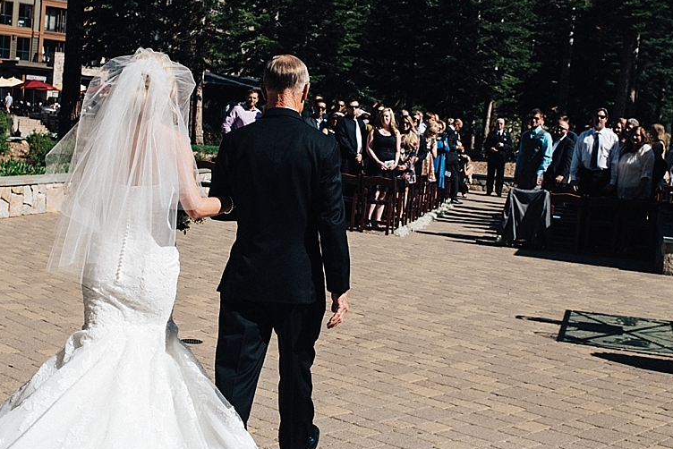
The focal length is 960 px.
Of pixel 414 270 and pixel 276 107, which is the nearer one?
pixel 276 107

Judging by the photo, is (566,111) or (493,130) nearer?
(493,130)

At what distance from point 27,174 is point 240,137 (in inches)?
473

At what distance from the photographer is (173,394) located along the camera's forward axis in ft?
14.1

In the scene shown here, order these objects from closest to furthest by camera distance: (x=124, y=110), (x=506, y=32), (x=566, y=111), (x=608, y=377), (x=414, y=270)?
(x=124, y=110), (x=608, y=377), (x=414, y=270), (x=506, y=32), (x=566, y=111)

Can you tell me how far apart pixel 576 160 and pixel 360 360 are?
9.97m

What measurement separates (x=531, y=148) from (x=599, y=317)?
6.25 meters

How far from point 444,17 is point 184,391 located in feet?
109

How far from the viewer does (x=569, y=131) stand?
17315 mm

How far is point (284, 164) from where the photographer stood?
448 centimetres

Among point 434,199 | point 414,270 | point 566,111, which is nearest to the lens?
point 414,270

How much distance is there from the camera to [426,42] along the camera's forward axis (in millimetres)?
38039

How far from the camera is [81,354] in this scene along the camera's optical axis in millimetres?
4152

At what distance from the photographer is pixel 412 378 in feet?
22.8

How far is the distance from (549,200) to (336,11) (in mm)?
28795

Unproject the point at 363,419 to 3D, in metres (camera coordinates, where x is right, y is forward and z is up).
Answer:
(0.16, 5.87, -1.19)

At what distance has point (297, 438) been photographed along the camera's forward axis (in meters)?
4.84

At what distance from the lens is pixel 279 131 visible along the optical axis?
453 centimetres

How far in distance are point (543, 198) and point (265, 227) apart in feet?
38.0

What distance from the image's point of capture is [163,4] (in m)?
38.5

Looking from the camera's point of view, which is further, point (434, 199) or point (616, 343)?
point (434, 199)

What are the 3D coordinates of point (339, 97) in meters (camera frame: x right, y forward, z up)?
(0.15, 47.41, 6.29)

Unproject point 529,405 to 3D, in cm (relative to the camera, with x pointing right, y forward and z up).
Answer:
(127, 648, -120)
